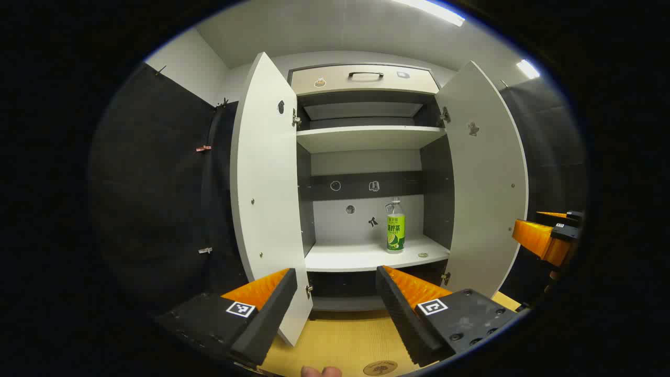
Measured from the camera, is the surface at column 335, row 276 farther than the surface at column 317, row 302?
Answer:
yes
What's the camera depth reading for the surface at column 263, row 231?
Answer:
~25.7 centimetres
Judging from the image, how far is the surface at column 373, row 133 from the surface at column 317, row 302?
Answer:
~69.3 centimetres
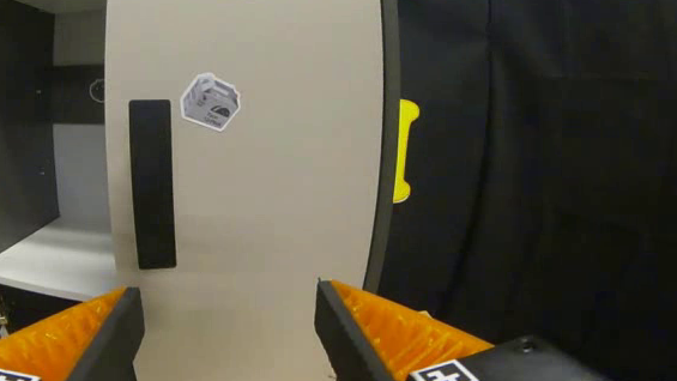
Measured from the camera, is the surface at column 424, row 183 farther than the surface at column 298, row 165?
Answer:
yes
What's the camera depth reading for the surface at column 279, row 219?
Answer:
~35.9 centimetres
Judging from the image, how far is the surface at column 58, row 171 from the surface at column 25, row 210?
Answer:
~14.3 centimetres
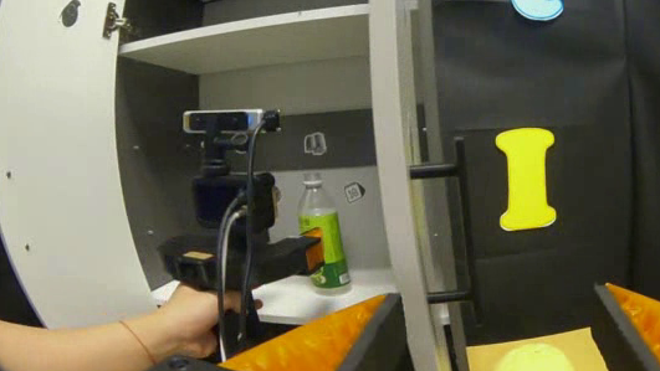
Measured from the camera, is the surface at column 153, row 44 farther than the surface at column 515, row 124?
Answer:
no
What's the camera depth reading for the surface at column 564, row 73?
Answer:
~92.3 centimetres
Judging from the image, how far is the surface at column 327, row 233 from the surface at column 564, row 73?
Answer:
~83.3 centimetres
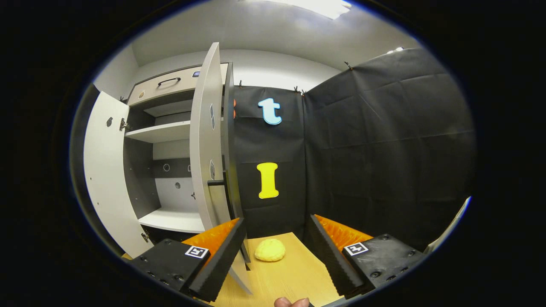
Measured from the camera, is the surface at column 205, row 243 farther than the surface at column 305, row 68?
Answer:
no
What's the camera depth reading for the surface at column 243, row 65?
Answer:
~117.7 centimetres
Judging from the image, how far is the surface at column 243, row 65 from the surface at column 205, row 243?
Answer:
~167.1 centimetres
